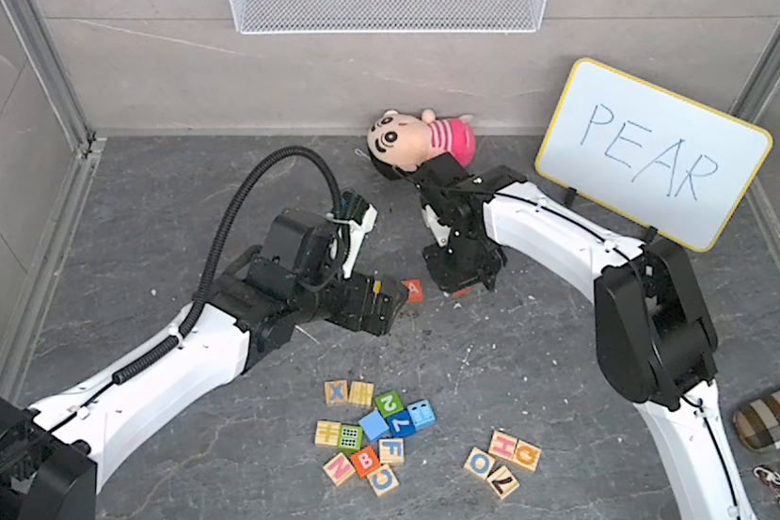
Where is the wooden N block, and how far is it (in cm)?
(341, 468), 84.9 cm
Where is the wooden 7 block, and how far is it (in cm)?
(502, 481), 83.8 cm
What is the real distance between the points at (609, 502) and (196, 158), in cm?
82.3
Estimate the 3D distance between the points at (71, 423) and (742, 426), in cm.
80.1
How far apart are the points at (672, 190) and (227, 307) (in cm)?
73.8
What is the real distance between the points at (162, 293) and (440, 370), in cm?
42.9
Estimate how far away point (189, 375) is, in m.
0.540
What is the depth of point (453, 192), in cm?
78.9
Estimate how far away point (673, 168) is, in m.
1.031
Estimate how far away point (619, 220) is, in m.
1.108
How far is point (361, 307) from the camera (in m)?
0.754
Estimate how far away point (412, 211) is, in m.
1.130
